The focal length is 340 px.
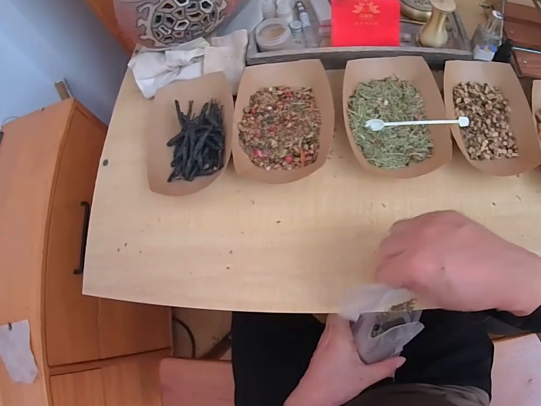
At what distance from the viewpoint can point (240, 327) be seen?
0.628 meters

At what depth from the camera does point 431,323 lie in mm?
429

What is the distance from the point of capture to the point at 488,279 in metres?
0.212

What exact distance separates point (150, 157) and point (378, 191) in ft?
0.968

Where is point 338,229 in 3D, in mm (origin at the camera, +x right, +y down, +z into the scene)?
(76, 29, 373)

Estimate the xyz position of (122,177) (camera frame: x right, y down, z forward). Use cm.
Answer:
(-21.6, -3.7, 45.6)

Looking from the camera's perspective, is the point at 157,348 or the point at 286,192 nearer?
the point at 286,192

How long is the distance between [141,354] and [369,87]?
91.9 centimetres

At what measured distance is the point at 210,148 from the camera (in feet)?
1.397

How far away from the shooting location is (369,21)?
1.293 ft

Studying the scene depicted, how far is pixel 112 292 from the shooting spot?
0.415 m

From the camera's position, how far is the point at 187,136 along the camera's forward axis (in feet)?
1.363

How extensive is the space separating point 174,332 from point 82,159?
67.4cm

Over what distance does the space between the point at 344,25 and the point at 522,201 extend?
32.8 centimetres

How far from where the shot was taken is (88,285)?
0.424 metres

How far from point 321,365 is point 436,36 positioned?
0.451 metres

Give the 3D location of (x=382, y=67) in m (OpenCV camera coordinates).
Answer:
(0.144, -0.182, 0.404)

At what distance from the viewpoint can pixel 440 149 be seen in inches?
13.78

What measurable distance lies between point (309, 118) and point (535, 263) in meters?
0.299
